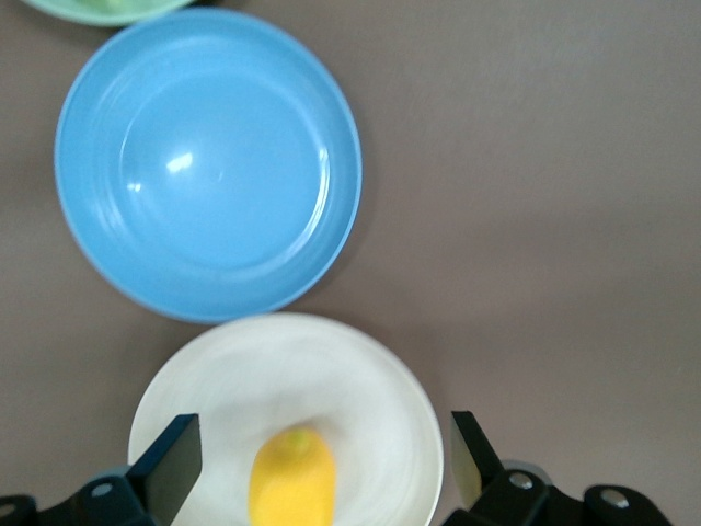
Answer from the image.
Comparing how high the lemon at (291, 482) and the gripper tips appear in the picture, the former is lower.
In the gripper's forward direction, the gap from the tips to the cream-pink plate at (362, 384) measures 13.7 cm.
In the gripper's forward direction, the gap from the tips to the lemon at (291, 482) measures 9.0 cm.
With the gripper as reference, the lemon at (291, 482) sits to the left.
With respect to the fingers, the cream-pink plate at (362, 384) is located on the right.
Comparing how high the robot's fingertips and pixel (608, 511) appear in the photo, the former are higher.
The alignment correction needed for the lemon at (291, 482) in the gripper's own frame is 2.7 cm to the left and 8.7 cm down.
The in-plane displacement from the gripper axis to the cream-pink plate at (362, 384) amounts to 1.8 cm to the right and 4.2 cm down.
